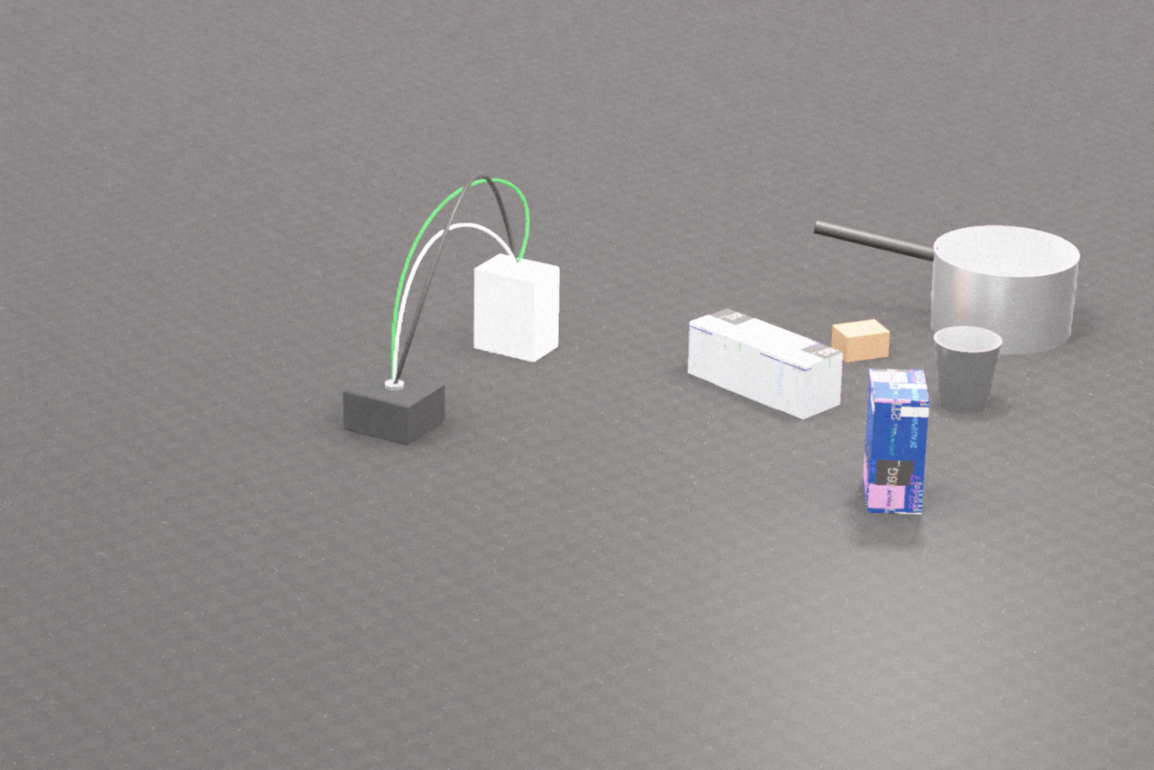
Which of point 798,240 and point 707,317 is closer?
point 707,317

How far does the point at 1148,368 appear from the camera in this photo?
4.078m

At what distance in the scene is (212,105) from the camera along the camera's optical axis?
5071mm

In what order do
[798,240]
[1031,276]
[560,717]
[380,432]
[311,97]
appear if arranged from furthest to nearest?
[311,97] > [798,240] > [1031,276] > [380,432] > [560,717]

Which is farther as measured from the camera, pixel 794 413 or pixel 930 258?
pixel 930 258

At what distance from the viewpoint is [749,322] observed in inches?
157.64

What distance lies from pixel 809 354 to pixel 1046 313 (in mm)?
397

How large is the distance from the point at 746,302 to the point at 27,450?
3.534ft

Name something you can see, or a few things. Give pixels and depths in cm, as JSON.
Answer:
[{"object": "pot", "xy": [986, 297], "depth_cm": 408.7}]

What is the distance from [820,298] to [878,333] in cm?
23.0

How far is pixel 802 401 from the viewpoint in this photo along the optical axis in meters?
3.888

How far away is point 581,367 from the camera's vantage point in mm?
4048

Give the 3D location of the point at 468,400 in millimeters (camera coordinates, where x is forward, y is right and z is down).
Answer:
(3937, -142, 21)

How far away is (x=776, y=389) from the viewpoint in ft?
12.851

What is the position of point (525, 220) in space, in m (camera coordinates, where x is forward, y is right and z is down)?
(4.575, -0.079, -0.250)

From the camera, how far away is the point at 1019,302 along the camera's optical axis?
4083 millimetres

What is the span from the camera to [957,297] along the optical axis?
4.115 metres

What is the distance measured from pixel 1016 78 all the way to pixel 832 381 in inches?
60.25
